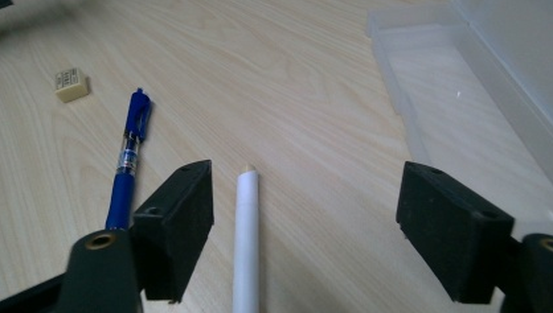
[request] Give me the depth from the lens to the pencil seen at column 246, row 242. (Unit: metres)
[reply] About 0.149 m.
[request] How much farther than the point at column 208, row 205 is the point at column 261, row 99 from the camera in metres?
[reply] Estimated 0.137 m.
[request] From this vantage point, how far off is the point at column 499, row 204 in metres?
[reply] Somewhere near 0.154 m.
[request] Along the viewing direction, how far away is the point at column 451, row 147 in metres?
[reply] It's about 0.182 m away.
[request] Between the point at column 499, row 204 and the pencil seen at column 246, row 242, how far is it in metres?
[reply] I'd say 0.137 m.
